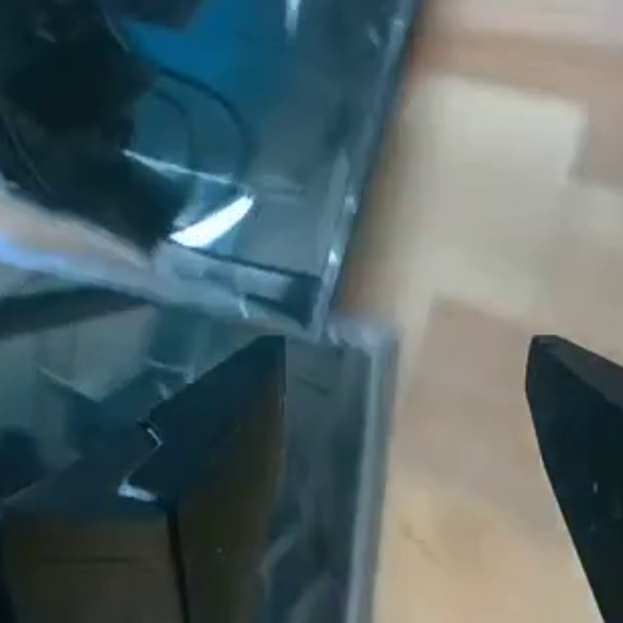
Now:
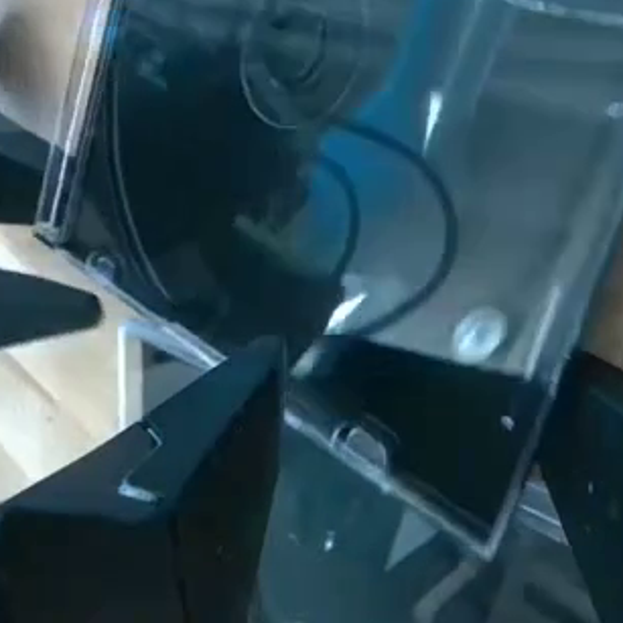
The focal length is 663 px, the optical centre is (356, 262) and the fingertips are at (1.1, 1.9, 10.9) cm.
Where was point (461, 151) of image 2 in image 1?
[286, 50]
